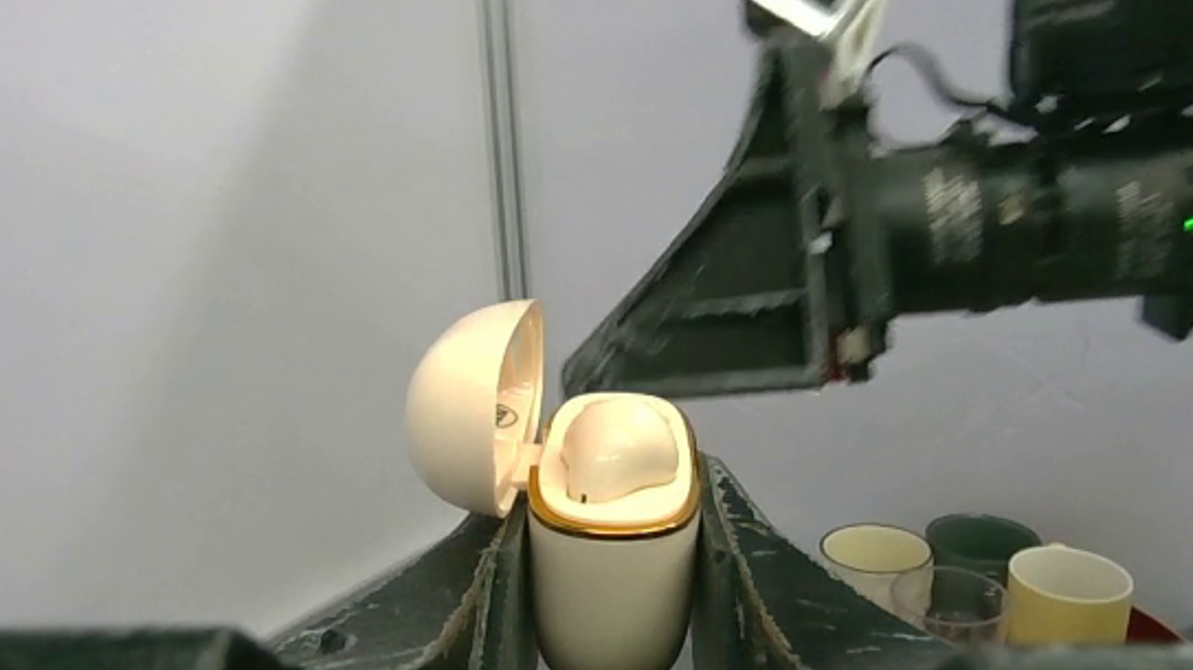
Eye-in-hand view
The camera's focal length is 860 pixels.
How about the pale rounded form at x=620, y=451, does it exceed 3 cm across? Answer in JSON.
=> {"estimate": false}
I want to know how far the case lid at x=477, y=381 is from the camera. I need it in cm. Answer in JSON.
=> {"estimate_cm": 10}
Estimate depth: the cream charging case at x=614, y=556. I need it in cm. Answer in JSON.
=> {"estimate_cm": 10}
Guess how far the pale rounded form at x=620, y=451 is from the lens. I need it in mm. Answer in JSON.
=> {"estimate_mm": 110}
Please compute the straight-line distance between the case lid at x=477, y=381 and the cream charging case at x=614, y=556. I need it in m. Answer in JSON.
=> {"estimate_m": 0.03}
